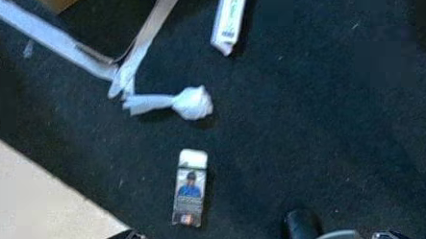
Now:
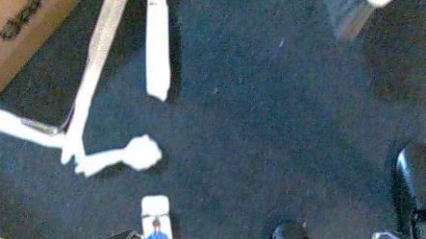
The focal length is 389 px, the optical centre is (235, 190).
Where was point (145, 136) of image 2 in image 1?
[200, 88]
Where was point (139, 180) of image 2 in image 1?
[183, 131]
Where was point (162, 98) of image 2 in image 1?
[225, 53]
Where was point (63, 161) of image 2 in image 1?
[110, 95]
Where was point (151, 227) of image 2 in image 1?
[185, 180]
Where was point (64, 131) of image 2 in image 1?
[118, 65]
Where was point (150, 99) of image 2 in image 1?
[213, 51]
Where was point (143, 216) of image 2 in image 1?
[179, 167]
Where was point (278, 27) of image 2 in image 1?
[356, 8]
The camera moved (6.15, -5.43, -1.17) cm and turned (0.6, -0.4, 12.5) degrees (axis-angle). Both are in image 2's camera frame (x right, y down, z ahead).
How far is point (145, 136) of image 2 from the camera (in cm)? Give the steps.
Match in image 1: (200, 88)
Lens distortion: small
Corrected for the turn = (200, 88) rotated by (-0.6, 0.4, -12.5) degrees = (182, 102)
Shift in x = 182 − 145 = 37 px
Pixels from centre = 182 − 235 = -53 px
Depth = (focal length × move right − pixels from centre × move ahead) / shift = (389 × 6.15 − (-53) × (-1.17)) / 37 = (2392.35 − 62.01) / 37 = 2330.34 / 37 = 63.0 cm
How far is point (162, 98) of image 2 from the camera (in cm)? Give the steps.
Match in image 1: (225, 53)
Lens distortion: small
Corrected for the turn = (225, 53) rotated by (-0.6, 0.4, -12.5) degrees = (199, 63)
Shift in x = 199 − 162 = 37 px
Pixels from centre = 199 − 235 = -36 px
Depth = (focal length × move right − pixels from centre × move ahead) / shift = (389 × 6.15 − (-36) × (-1.17)) / 37 = (2392.35 − 42.12) / 37 = 2350.23 / 37 = 63.5 cm
